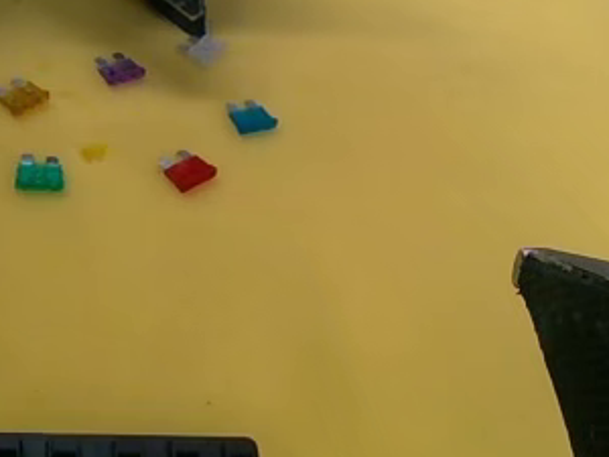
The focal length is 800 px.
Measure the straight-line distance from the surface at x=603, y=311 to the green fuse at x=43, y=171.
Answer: 24.5cm
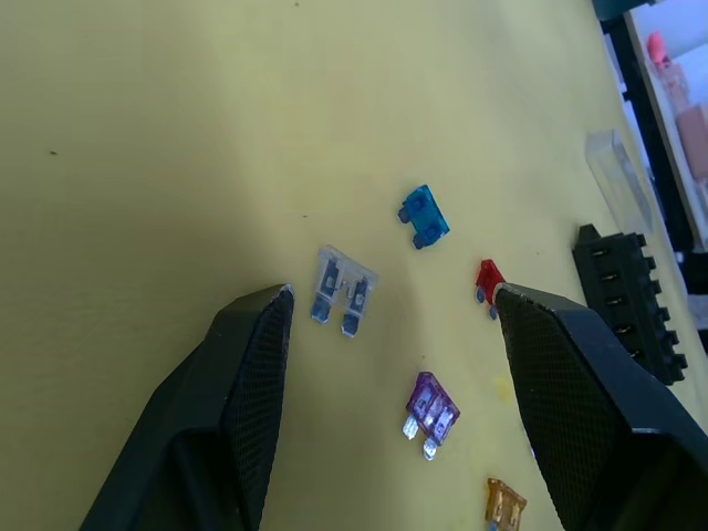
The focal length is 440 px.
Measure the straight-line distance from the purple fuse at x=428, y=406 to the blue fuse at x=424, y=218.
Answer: 5.6cm
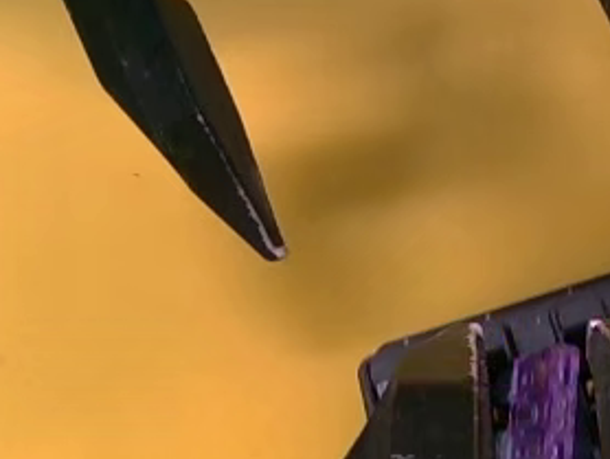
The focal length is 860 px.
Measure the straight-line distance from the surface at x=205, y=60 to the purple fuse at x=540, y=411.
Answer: 8.7cm
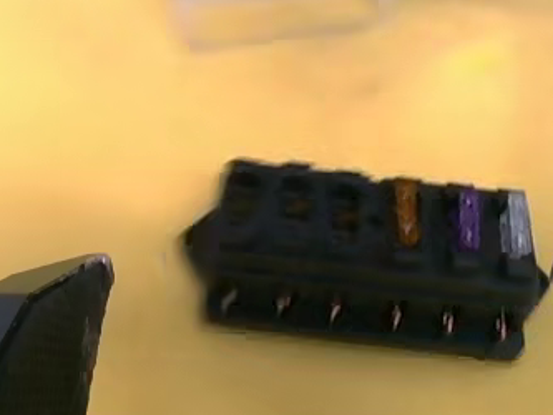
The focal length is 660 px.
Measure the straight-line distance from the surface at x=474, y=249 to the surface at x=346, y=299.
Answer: 3.5cm
